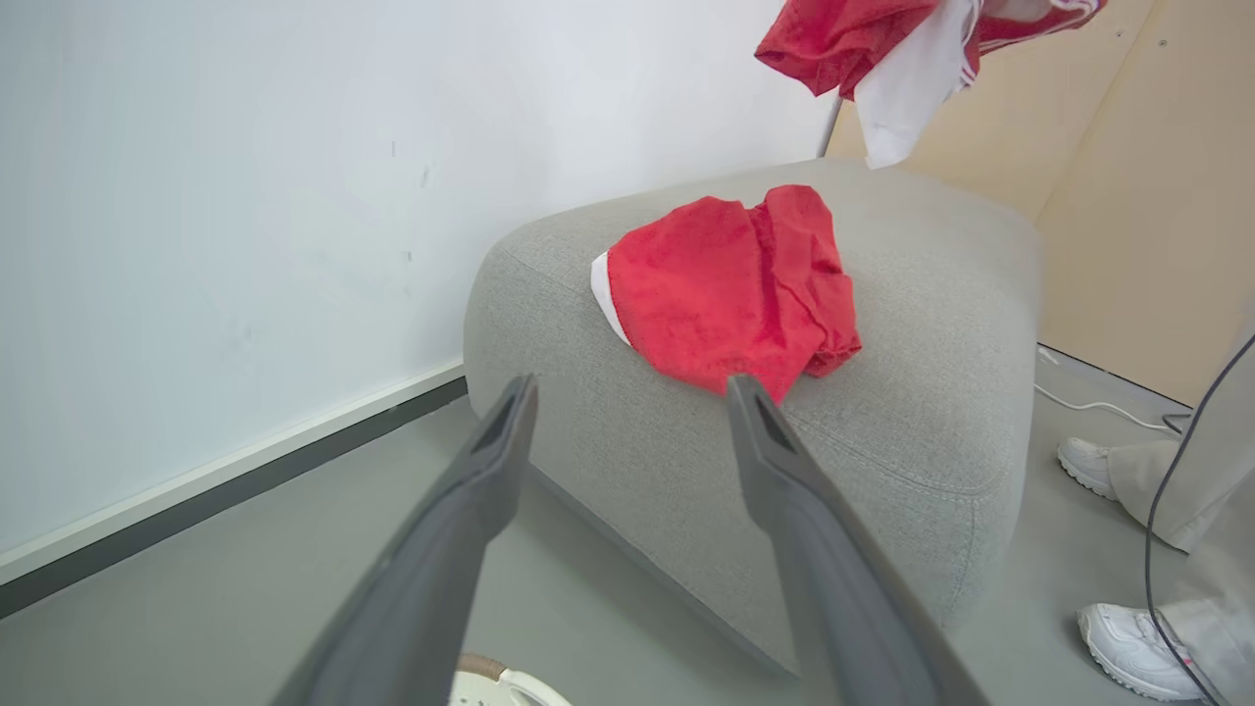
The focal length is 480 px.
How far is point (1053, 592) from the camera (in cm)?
66.0
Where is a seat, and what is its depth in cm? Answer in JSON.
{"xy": [883, 432], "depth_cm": 34.6}
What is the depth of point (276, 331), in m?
0.50
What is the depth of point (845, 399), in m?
0.36
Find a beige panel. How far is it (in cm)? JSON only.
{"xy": [1147, 196], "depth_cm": 110.3}
